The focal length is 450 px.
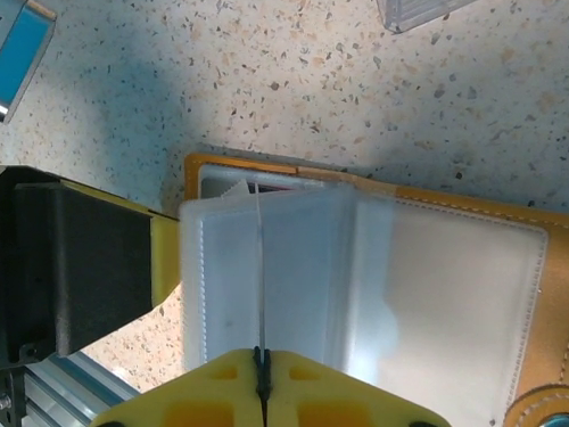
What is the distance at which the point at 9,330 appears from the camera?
0.483 ft

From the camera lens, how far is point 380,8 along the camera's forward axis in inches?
5.85

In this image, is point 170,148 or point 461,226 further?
point 170,148

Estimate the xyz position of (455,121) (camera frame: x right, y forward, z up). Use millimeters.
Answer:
(54, 144, 29)

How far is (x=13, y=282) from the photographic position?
146 millimetres

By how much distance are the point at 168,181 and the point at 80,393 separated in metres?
0.192

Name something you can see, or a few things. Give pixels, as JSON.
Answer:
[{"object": "thin clear sleeve leaf", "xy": [269, 273]}]

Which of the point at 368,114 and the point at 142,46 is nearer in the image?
the point at 368,114

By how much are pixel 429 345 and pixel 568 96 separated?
86 millimetres

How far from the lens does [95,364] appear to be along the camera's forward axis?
29.2cm

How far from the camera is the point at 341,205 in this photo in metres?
0.153

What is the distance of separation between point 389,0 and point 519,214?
0.259 feet

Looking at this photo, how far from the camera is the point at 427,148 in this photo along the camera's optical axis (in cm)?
15.0

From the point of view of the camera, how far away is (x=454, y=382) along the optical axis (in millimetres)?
150

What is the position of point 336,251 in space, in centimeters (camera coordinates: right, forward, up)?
(1.7, 15.4, -1.3)

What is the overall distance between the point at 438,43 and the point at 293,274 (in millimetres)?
86

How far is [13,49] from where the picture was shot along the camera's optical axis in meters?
0.138

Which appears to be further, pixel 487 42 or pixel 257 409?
pixel 487 42
